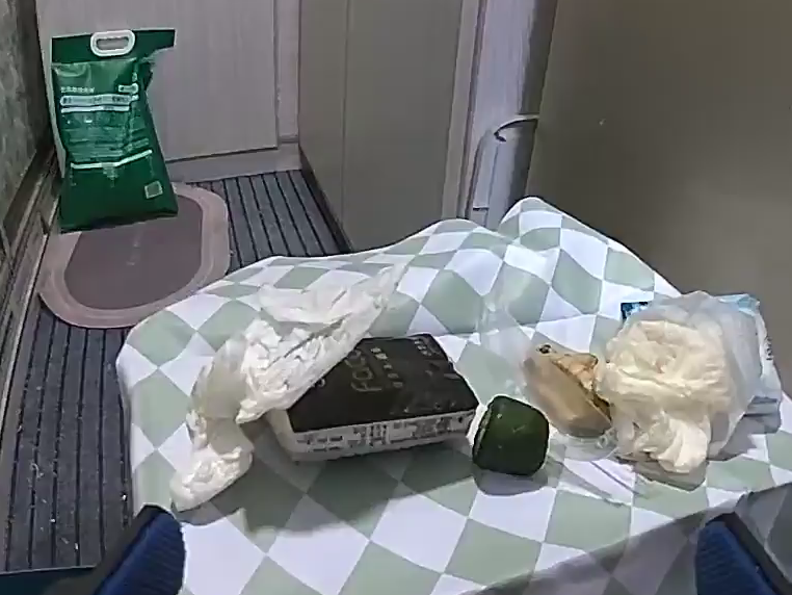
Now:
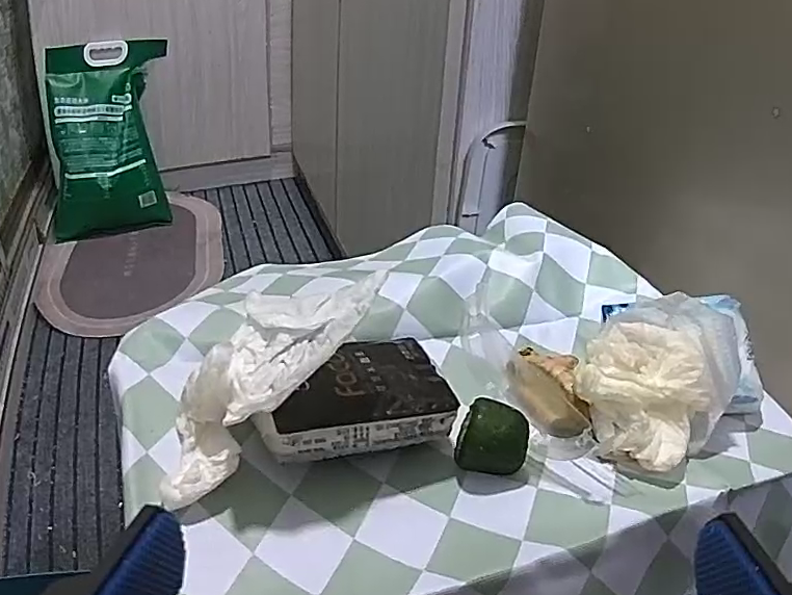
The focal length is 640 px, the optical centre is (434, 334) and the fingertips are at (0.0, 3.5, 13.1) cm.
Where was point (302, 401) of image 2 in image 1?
[318, 398]
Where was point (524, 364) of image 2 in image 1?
[543, 362]
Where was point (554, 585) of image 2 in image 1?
[575, 588]
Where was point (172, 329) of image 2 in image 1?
[182, 322]
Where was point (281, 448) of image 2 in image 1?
[295, 447]
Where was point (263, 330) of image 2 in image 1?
[277, 324]
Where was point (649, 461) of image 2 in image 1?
[670, 462]
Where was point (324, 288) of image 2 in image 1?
[339, 282]
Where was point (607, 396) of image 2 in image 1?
[628, 396]
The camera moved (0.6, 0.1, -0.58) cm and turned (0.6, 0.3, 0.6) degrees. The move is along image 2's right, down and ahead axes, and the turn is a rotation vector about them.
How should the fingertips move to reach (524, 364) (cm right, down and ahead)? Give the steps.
Same point in image 1: (543, 362)
Lens distortion: small
With the camera's turn undone = (543, 362) rotated by (-0.6, -0.3, -0.6) degrees = (540, 368)
Parallax in x = 540 - 524 = 16 px
Pixels from centre = 540 - 434 = 106 px
Depth = (focal length × move right - pixels from centre × move ahead) / parallax = (640 × 0.6 - 106 × (-0.58)) / 16 = (384 - (-61.48)) / 16 = 445.48 / 16 = 27.8 cm
Right of the camera = (x - centre x) × depth / focal length = (524 - 434) × 27.8 / 640 = 3.9 cm
Down from the camera = (y - centre y) × depth / focal length = (364 - 334) × 27.8 / 640 = 1.3 cm
Offset = (right, down, depth) - fingertips = (3.9, 1.3, 27.8) - (0.0, 3.5, 13.1) = (3.9, -2.2, 14.7) cm
If I closed now, would that point be between the fingertips? no
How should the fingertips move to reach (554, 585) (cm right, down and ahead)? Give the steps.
Same point in image 1: (575, 588)
Lens distortion: too large to triangulate
Depth by eye ≈ 20.1 cm
Right of the camera ≈ 4.1 cm
Down from the camera ≈ 8.4 cm
Offset = (right, down, depth) - fingertips = (4.1, 8.4, 20.1) - (0.0, 3.5, 13.1) = (4.1, 4.9, 7.0) cm
If I closed now, would that point be between the fingertips? no
